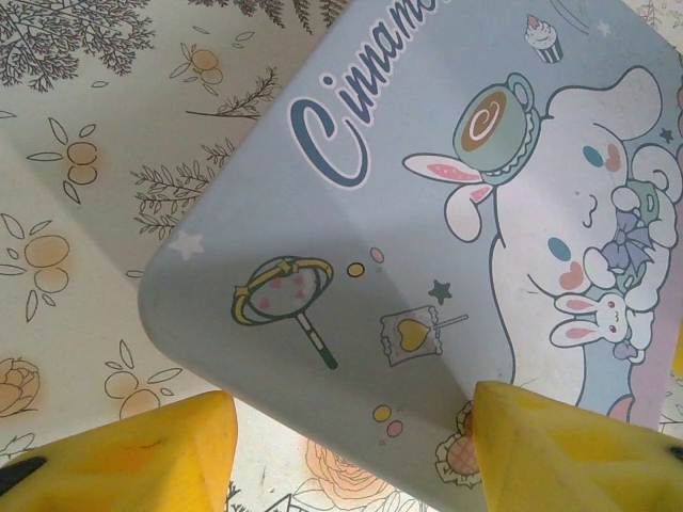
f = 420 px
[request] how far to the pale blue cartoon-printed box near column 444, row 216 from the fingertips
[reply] about 5.0 cm
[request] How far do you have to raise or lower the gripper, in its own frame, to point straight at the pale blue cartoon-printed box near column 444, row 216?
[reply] up: 3.7 cm
